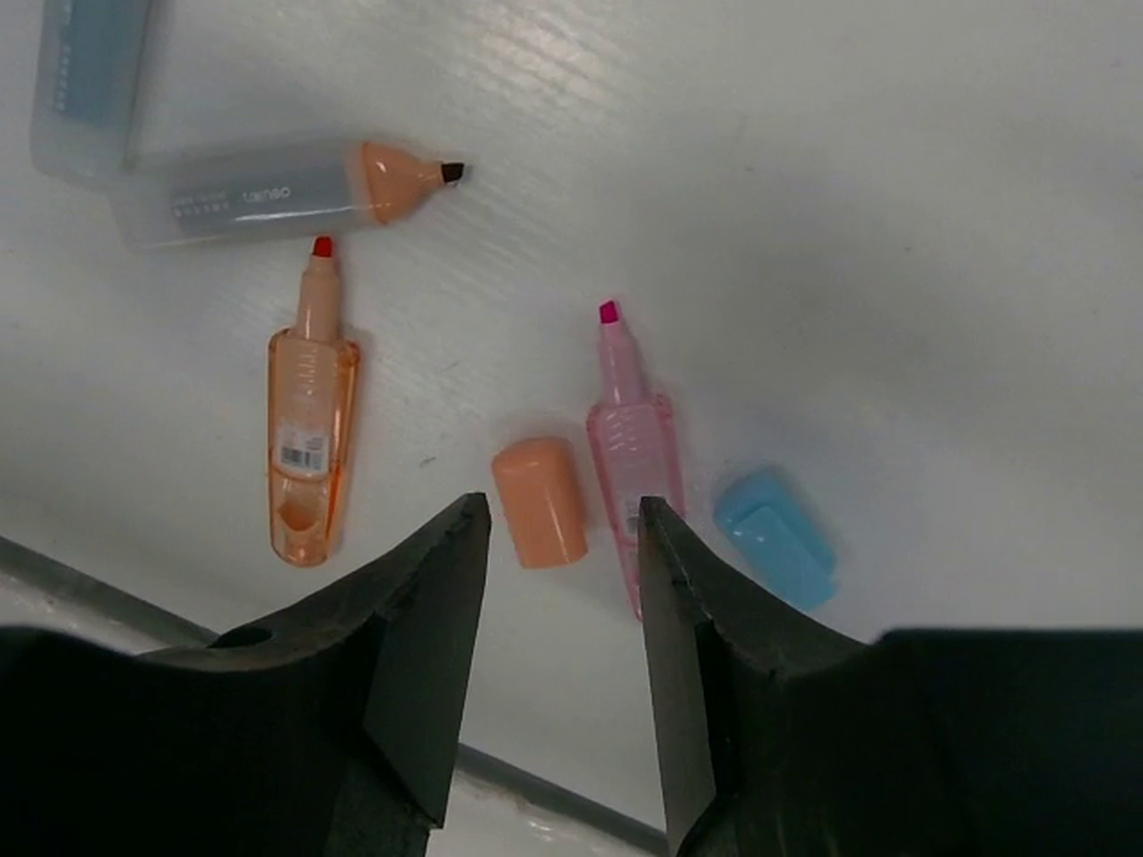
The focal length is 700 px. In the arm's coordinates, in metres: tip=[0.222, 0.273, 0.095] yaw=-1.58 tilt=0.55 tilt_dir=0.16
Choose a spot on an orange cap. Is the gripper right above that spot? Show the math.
Orange cap: at (540, 506)
Spot straight below the gripper: (593, 409)
Gap right in the image: about -0.016 m
Gap up in the image: about -0.030 m
Image right, in the arm's axes = (cos(yaw), sin(yaw)) = (cos(-1.58), sin(-1.58)) = (-0.009, -1.000)
Image up, in the arm's axes = (-sin(yaw), cos(yaw)) = (1.000, -0.009)
Move = gap right * image right + gap up * image up = -0.016 * (-0.009, -1.000) + (-0.030) * (1.000, -0.009) = (-0.030, 0.016) m
Target = tip + move = (0.222, 0.273) + (-0.030, 0.016) = (0.192, 0.289) m
Length of the move = sqrt((-0.030)^2 + 0.016^2) = 0.034 m
Lined up (within 0.02 m)? 0.034 >= 0.02, so no
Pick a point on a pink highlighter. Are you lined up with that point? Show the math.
Pink highlighter: at (629, 456)
Spot straight below the gripper: (593, 409)
Gap right in the image: about 0.011 m
Gap up in the image: about -0.013 m
Image right, in the arm's axes = (cos(yaw), sin(yaw)) = (cos(-1.58), sin(-1.58)) = (-0.009, -1.000)
Image up, in the arm's axes = (-sin(yaw), cos(yaw)) = (1.000, -0.009)
Move = gap right * image right + gap up * image up = 0.011 * (-0.009, -1.000) + (-0.013) * (1.000, -0.009) = (-0.013, -0.011) m
Target = tip + move = (0.222, 0.273) + (-0.013, -0.011) = (0.209, 0.262) m
Length of the move = sqrt((-0.013)^2 + (-0.011)^2) = 0.017 m
Lined up (within 0.02 m)? 0.017 < 0.02, so yes
